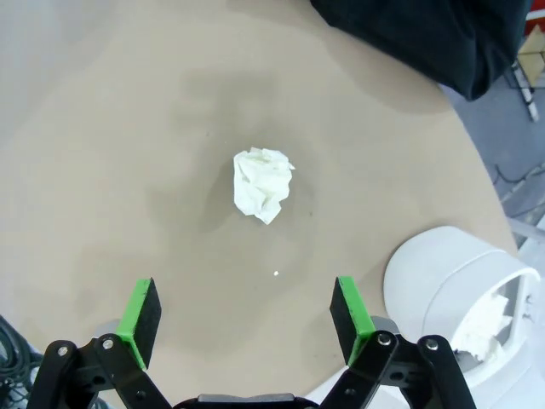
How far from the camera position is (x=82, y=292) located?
0.972ft

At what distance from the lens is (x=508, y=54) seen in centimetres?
20.9

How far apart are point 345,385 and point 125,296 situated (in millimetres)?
294

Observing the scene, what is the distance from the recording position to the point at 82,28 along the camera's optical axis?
0.23m

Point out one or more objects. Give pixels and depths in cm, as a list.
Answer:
- wad (262, 182): 27.2 cm

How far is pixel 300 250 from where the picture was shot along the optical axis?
31.6 cm

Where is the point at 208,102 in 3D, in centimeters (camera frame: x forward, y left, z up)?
(26.6, 5.8, 9.9)

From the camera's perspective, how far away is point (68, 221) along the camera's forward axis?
0.900ft

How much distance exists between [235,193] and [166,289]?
0.13m

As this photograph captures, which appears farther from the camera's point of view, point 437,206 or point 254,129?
point 437,206

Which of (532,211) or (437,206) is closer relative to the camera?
(437,206)

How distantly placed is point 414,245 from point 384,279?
0.174 feet

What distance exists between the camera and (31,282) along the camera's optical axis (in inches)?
11.17

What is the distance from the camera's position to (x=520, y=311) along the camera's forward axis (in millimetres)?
237

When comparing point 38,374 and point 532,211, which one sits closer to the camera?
point 38,374

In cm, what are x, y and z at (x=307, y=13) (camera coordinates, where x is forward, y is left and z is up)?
(25.4, -3.4, 19.1)

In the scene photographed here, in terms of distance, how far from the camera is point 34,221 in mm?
268

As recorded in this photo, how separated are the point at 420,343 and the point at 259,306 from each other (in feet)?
0.83
